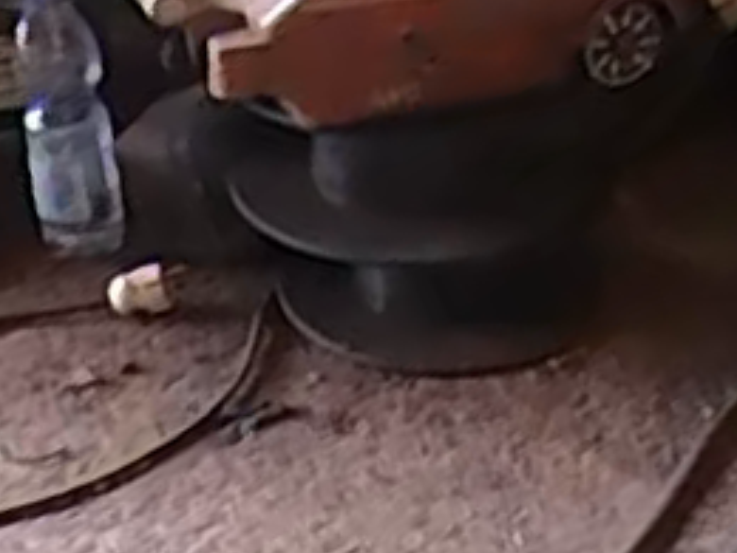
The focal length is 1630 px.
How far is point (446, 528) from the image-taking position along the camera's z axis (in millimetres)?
1076

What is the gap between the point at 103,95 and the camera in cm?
136.3

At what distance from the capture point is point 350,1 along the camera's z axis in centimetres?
112.1

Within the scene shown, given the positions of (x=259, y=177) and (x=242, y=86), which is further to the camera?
(x=259, y=177)

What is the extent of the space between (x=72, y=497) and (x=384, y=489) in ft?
0.681

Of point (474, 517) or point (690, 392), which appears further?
point (690, 392)

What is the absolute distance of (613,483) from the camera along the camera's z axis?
43.74 inches

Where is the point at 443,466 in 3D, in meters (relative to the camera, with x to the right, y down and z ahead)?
(0.052, 0.133, 1.139)

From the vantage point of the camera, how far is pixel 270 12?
42.70 inches

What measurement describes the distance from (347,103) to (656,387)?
1.051 feet

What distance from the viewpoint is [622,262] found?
4.393ft

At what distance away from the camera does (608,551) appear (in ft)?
3.436

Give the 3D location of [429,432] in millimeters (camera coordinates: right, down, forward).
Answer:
(44, 113, 1178)

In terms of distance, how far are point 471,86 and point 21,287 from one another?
1.318 ft

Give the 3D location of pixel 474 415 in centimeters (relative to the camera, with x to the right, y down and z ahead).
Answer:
(7.8, 10.2, 119.2)

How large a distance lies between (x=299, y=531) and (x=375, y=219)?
28.3 cm

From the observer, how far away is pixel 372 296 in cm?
129.5

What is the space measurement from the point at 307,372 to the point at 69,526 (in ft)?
0.753

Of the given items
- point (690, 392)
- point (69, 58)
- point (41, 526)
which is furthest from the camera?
point (69, 58)

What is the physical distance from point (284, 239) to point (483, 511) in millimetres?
296

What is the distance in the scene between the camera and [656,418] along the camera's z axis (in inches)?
46.76

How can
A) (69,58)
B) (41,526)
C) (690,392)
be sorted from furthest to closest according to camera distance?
(69,58)
(690,392)
(41,526)

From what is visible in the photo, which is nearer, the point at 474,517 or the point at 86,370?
the point at 474,517
